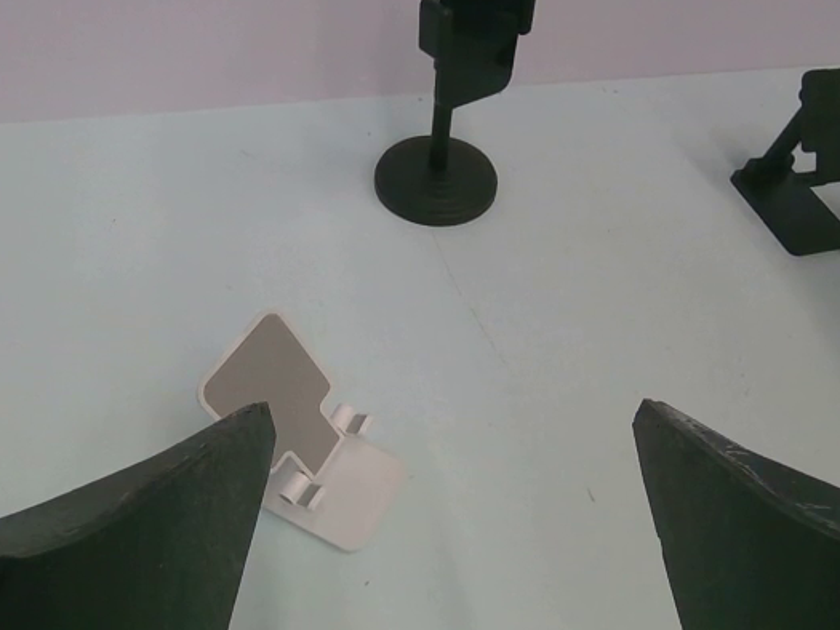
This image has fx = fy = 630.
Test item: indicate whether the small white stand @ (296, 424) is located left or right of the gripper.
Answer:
left
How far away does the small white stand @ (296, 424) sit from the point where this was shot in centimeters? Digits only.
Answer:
34
